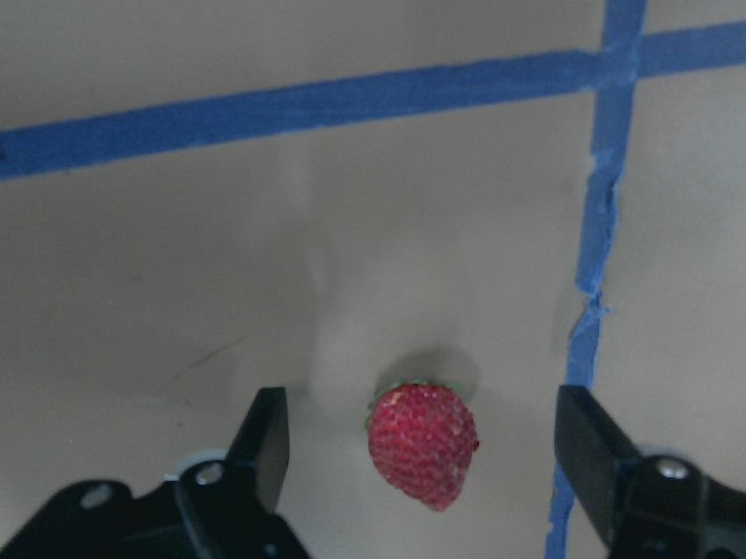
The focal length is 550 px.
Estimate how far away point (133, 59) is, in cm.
10.8
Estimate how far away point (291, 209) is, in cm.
12.9
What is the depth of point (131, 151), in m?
0.116
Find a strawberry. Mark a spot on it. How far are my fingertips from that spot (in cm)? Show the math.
Where the fingertips would meet: pixel (420, 410), depth ≈ 15.9 cm
Strawberry: pixel (423, 441), depth ≈ 14.3 cm
Ahead = object depth - fingertip depth = 14.3 - 15.9 = -1.6 cm
Right of the fingertips ≈ 0.0 cm
Down from the fingertips ≈ 0.5 cm
Straight-line distance = √(ahead² + right² + down²) = √((-1.6)² + 0.0² + 0.5²) = 1.7 cm
